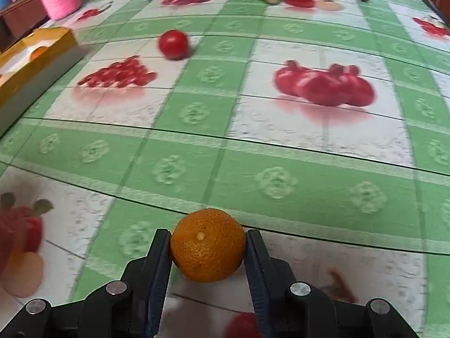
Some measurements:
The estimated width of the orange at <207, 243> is 3.2 cm.
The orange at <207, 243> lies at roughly 10.4 cm from the camera.
